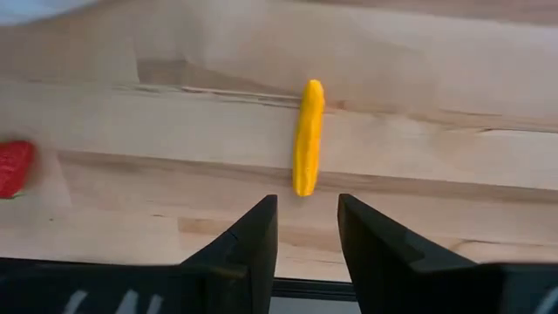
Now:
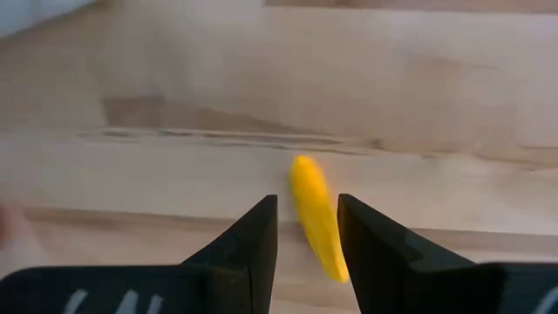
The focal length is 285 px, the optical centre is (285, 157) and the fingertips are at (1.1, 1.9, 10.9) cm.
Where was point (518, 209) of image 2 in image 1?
[442, 161]
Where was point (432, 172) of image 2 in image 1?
[380, 129]
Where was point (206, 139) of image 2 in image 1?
[214, 96]
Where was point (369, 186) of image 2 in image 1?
[335, 138]
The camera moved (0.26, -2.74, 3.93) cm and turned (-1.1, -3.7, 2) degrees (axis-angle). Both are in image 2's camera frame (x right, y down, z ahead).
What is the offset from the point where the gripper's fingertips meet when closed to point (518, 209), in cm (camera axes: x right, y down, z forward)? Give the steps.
Same point in image 1: (442, 161)
Lens distortion: small
With the camera's turn undone = (442, 161) rotated by (1.1, 3.7, -2) degrees = (467, 150)
Parallax in y = 150 - 209 = -59 px
Pixels from centre = 150 - 157 = -7 px
Depth = (focal length · move down - pixels from centre · move ahead) / parallax = (285 · (-2.74) - (-7) · 3.93) / (-59) = (-780.9 - (-27.51)) / (-59) = -753.39 / (-59) = 12.8 cm
Right of the camera ≈ 10.6 cm
Down from the camera ≈ 2.4 cm
From the fingertips = (right, down, depth) - fingertips = (10.6, 2.4, 12.8) - (1.1, 1.9, 10.9) = (9.5, 0.5, 1.9) cm
If I closed now, would that point be between the fingertips? no
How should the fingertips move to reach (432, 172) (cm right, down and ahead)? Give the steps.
Same point in image 1: (380, 129)
Lens distortion: small
With the camera's turn undone = (380, 129) rotated by (1.1, 3.7, -2) degrees = (400, 119)
Parallax in y = 119 - 172 = -53 px
Pixels from centre = 119 - 157 = -38 px
Depth = (focal length · move down - pixels from centre · move ahead) / parallax = (285 · (-2.74) - (-38) · 3.93) / (-53) = (-780.9 - (-149.34)) / (-53) = -631.56 / (-53) = 11.9 cm
Right of the camera = (x - centre x) · depth / focal length = (432 - 285) · 11.9 / 285 = 6.1 cm
Down from the camera = (y - centre y) · depth / focal length = (172 - 157) · 11.9 / 285 = 0.6 cm
From the fingertips = (right, down, depth) - fingertips = (6.1, 0.6, 11.9) - (1.1, 1.9, 10.9) = (5.0, -1.3, 1.0) cm
If I closed now, would that point be between the fingertips? no
